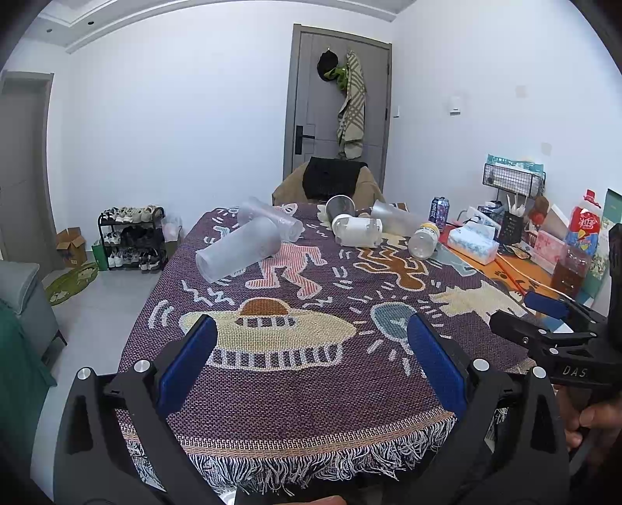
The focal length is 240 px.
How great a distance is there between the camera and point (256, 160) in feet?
5.847

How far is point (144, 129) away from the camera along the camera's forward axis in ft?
4.678

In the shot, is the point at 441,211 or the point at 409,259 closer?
the point at 409,259

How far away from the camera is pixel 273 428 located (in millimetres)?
170

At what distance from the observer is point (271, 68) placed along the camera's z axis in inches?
58.02

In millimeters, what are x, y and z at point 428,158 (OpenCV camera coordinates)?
(797, -618, 1408)

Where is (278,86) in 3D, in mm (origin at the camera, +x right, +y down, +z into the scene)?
(-257, -1284, 1556)

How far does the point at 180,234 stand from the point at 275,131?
1191mm

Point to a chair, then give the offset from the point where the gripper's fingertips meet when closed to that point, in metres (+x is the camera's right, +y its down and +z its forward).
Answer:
(293, 188), offset (-0.095, -0.357, 1.119)

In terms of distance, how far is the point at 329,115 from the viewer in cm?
172.9

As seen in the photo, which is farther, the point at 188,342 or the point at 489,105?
the point at 489,105

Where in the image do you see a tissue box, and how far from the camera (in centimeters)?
[472, 242], 54.2 centimeters

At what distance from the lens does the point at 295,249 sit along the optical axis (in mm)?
527

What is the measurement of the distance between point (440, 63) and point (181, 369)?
6.034 feet

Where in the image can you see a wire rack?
(512,179)

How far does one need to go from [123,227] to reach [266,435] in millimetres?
2153

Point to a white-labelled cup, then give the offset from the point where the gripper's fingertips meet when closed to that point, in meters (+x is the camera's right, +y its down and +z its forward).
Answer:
(356, 229), offset (0.101, -0.078, 0.397)

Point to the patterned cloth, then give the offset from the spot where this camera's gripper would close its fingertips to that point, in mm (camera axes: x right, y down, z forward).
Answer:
[311,388], offset (0, 109, 85)

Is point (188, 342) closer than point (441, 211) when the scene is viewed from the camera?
Yes

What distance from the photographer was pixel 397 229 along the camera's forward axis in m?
0.650

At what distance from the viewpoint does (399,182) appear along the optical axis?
1806 millimetres

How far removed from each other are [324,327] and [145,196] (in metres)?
2.056

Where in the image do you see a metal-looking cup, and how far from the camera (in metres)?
[340, 205], 0.653 metres
